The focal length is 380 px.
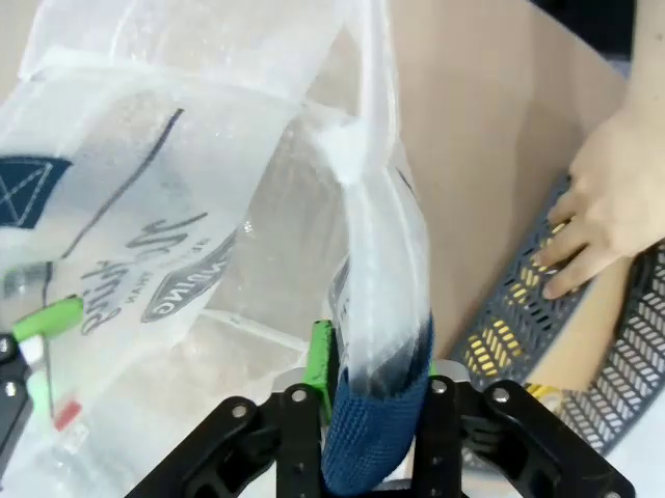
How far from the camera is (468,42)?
28.6cm

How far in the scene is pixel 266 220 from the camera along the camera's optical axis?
0.345 m

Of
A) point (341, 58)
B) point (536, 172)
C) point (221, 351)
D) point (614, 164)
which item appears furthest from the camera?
point (221, 351)

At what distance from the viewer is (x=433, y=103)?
0.308 m

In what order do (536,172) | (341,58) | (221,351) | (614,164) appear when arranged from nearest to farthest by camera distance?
1. (614,164)
2. (341,58)
3. (536,172)
4. (221,351)

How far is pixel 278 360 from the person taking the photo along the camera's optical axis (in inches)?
15.73

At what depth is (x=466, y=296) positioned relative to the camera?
0.381 meters

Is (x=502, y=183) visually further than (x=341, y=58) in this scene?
Yes

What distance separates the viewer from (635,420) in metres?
0.292

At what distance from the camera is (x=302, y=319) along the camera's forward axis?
385 millimetres

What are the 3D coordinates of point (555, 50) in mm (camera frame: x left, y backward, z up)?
(-219, -285, 204)

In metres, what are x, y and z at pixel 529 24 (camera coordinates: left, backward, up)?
(-0.188, -0.276, 0.223)

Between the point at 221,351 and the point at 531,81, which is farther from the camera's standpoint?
the point at 221,351

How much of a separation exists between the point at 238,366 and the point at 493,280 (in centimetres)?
29.3

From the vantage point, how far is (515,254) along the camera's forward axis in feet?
1.163

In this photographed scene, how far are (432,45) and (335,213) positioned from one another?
0.588 ft

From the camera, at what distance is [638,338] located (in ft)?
1.098

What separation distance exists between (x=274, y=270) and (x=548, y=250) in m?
0.254

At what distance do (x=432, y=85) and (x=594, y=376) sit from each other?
0.393 meters

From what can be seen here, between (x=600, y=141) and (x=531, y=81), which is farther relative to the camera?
(x=531, y=81)

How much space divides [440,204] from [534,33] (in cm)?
20.1

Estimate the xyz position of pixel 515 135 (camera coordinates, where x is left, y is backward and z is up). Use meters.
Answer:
(-0.175, -0.319, 0.116)

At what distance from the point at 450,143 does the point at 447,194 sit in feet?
0.158
